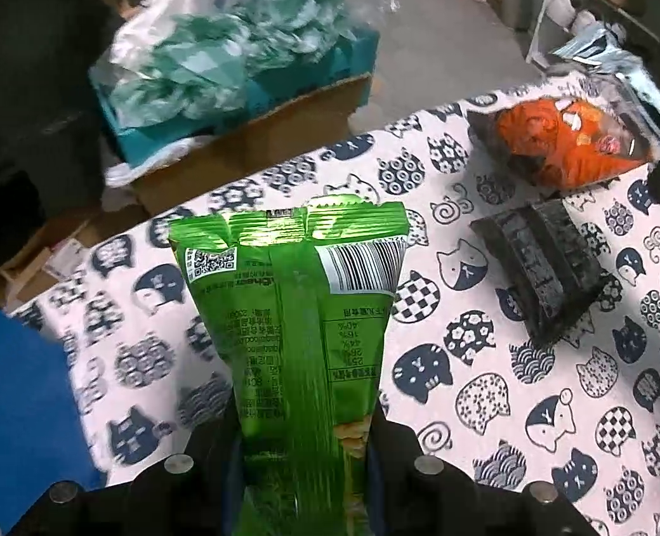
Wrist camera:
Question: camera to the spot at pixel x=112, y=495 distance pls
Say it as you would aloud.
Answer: Seven centimetres

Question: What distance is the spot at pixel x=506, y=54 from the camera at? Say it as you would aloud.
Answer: One hundred four centimetres

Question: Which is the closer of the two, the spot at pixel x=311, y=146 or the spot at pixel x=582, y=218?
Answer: The spot at pixel x=582, y=218

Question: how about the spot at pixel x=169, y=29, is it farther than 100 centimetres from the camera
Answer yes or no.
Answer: No

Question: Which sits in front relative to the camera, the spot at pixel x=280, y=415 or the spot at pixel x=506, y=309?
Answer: The spot at pixel x=280, y=415

